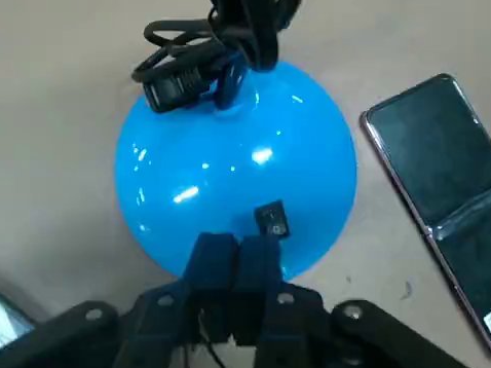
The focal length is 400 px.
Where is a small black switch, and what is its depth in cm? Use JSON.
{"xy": [272, 218], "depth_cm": 19.7}
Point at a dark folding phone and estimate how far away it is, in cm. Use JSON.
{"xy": [476, 221], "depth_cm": 24.4}
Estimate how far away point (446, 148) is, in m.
0.25
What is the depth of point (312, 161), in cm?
23.5
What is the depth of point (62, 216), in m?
0.21
